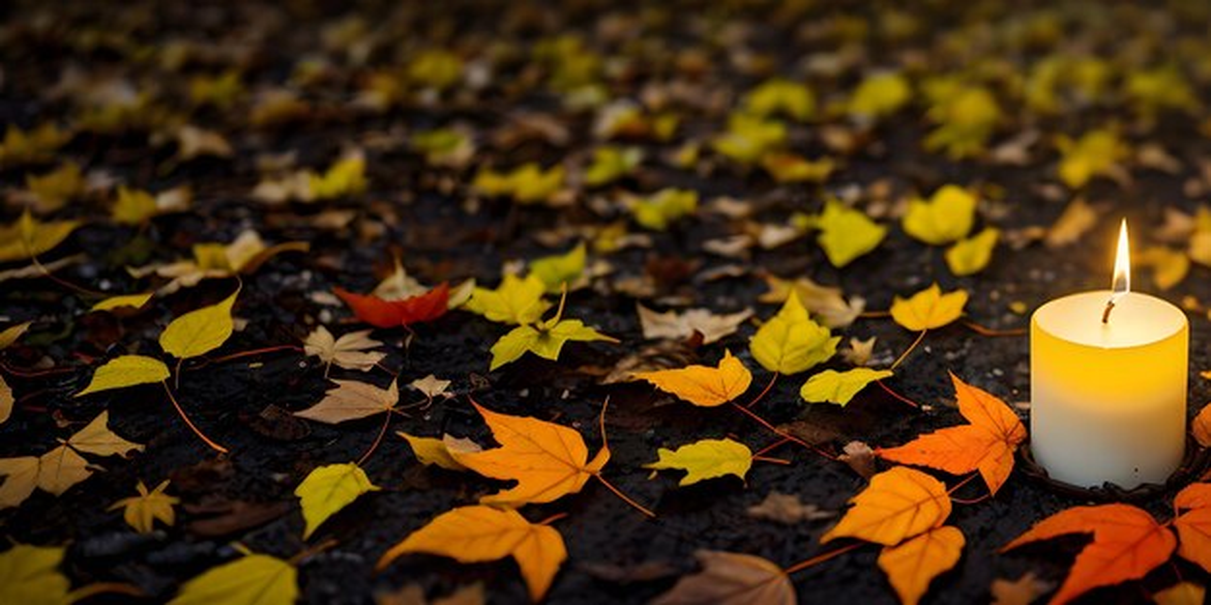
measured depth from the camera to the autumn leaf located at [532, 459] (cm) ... 71
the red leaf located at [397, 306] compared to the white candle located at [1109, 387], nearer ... white candle
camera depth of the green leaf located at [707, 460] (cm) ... 72
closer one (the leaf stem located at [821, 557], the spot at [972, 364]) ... leaf stem located at [821, 557]
